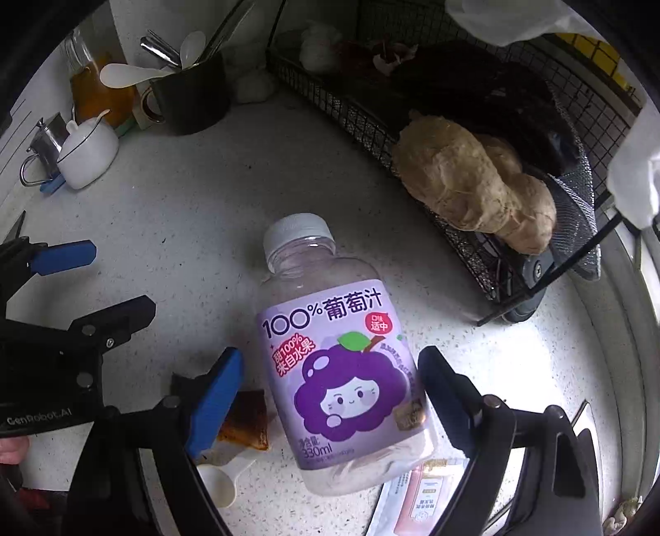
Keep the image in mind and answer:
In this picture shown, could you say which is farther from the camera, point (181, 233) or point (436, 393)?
point (181, 233)

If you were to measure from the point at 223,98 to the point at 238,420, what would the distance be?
1.026ft

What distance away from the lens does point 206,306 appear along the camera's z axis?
0.148 metres

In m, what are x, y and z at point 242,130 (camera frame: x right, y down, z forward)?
(-0.096, -0.164, 0.223)

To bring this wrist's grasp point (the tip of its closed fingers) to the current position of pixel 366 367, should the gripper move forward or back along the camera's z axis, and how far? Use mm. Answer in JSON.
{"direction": "back", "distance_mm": 38}

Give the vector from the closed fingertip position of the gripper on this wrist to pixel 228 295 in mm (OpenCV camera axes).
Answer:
(-67, -27, 22)

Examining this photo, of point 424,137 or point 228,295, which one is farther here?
point 228,295

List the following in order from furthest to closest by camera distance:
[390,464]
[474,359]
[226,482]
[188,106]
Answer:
[188,106]
[474,359]
[226,482]
[390,464]

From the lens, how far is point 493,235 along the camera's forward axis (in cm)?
13.5

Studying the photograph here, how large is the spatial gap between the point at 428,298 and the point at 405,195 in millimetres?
90

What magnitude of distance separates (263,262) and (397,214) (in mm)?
106

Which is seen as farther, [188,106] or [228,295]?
[188,106]

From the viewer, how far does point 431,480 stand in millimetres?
110

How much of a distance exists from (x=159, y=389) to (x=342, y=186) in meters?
0.203

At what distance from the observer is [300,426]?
85 mm

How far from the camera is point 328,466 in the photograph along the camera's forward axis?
77 millimetres

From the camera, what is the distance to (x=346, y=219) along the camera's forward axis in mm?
178

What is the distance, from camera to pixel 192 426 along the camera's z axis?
0.202ft

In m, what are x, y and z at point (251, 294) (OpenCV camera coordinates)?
(-0.051, 0.008, 0.153)

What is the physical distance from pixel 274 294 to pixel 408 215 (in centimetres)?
12.7

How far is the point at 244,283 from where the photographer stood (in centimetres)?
15.5

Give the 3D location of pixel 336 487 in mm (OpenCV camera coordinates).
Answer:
(2, 82, 74)

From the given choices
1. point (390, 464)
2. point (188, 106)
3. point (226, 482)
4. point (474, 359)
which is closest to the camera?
point (390, 464)

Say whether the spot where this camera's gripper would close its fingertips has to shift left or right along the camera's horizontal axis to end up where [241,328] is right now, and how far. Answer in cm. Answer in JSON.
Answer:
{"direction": "left", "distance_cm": 5.6}

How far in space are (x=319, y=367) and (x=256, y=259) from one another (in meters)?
0.097

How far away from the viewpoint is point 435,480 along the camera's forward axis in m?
0.110

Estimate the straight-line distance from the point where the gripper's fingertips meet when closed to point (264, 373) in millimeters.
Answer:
44
